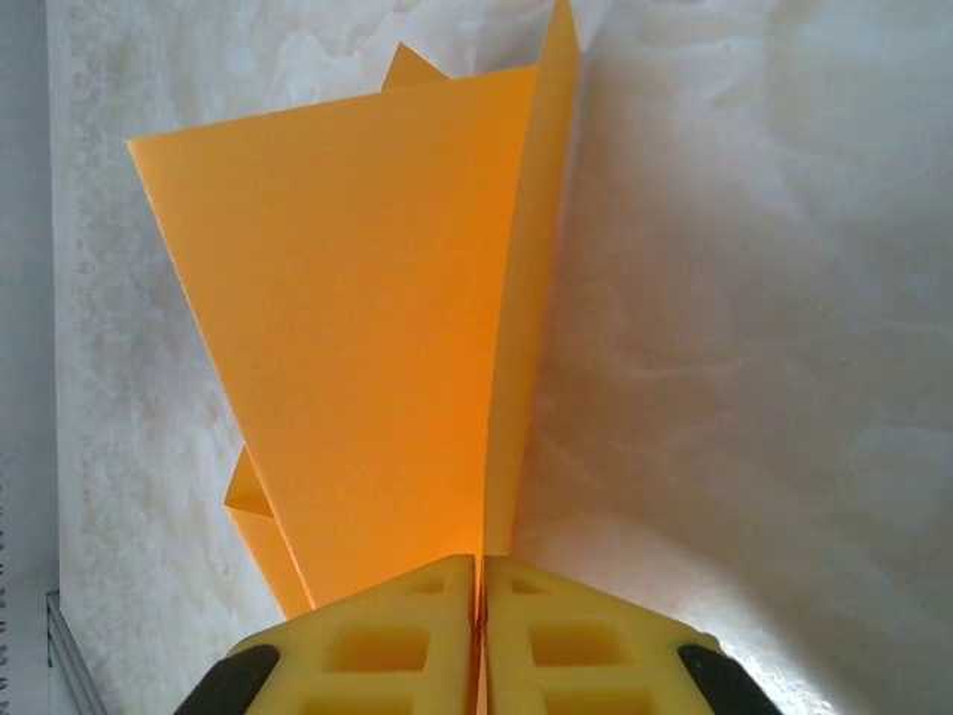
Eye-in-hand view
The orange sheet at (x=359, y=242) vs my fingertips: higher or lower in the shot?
In the shot, the orange sheet at (x=359, y=242) appears higher than the fingertips.
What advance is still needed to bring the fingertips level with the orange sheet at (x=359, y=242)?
1.2 in or so.
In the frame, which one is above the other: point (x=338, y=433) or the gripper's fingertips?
Point (x=338, y=433) appears above the gripper's fingertips in the frame.
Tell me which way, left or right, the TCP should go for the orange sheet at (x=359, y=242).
I'd say left.
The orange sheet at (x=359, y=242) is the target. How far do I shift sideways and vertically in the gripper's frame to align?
You'd move 0.8 in left and 1.9 in up.
